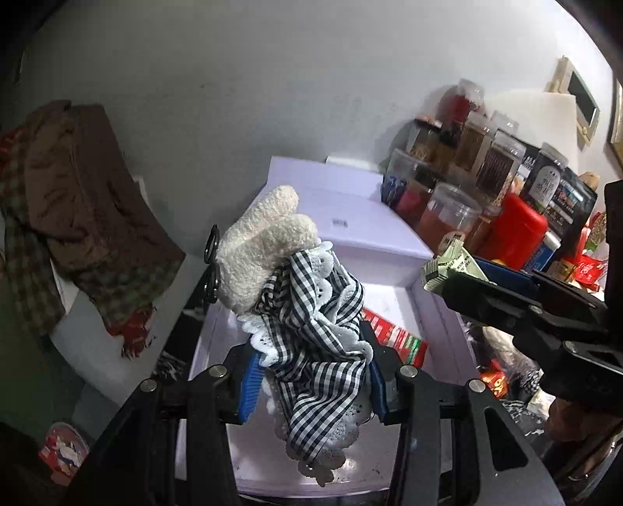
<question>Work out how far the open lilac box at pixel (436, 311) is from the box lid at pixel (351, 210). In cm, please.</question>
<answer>18.5 centimeters.</answer>
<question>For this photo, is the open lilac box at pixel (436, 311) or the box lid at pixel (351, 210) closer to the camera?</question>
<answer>The open lilac box.</answer>
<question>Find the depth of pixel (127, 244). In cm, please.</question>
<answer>51.3 centimeters.</answer>
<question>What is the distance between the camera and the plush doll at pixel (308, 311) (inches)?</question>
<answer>3.4 inches.</answer>
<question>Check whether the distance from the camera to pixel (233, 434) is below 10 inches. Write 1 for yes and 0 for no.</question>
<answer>1</answer>
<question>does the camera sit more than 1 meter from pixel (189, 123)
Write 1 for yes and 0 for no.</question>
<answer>0</answer>
